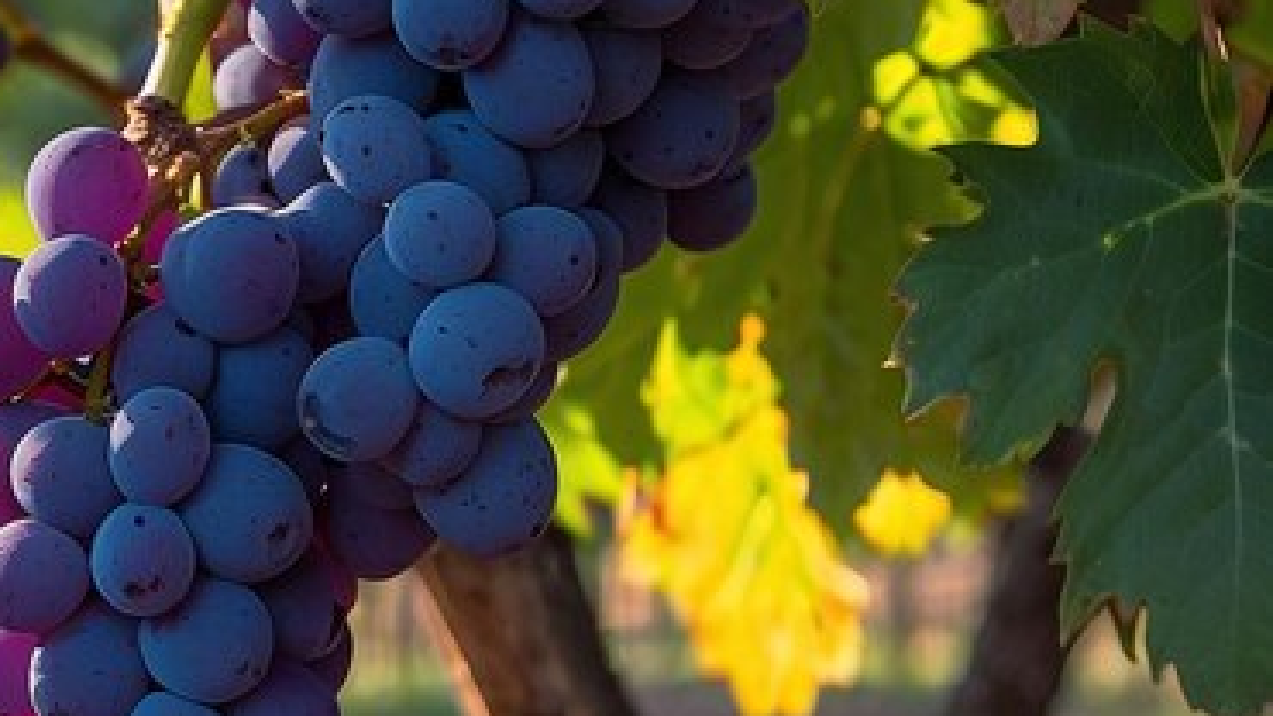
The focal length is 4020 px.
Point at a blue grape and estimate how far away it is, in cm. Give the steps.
Location: (476, 349)
Opposite edges: (431, 401), (521, 297)
Span in the image = √((521 − 431)² + (401 − 297)²) = 138 px
Actual span ≈ 1.9 cm
Depth = focal length × actual span / span in the image = 4020 × 1.9 / 138 = 55.3 cm
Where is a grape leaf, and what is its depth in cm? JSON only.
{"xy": [820, 249], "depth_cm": 77.2}
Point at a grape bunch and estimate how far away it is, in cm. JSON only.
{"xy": [304, 342], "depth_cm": 56.8}
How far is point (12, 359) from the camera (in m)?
0.564
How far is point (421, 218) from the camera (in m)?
0.558
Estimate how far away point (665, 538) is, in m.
0.928
